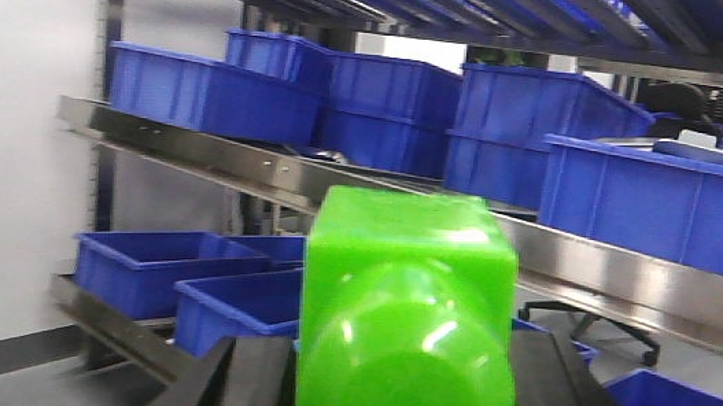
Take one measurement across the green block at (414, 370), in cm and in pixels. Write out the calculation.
Physical size ≈ 2.9 cm
Opposite edges: (297, 365), (512, 375)
Size in pixels = √((512 - 297)² + (375 - 365)²) = 215 px
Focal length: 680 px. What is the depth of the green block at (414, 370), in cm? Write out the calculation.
Distance = focal length · physical size / size in pixels = 680 · 2.9 / 215 = 9.2 cm
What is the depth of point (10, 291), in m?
2.040
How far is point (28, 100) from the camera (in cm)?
196.8
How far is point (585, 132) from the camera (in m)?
1.643
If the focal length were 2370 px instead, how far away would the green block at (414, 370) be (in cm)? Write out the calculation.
Distance = focal length · physical size / size in pixels = 2370 · 2.9 / 215 = 32.0 cm
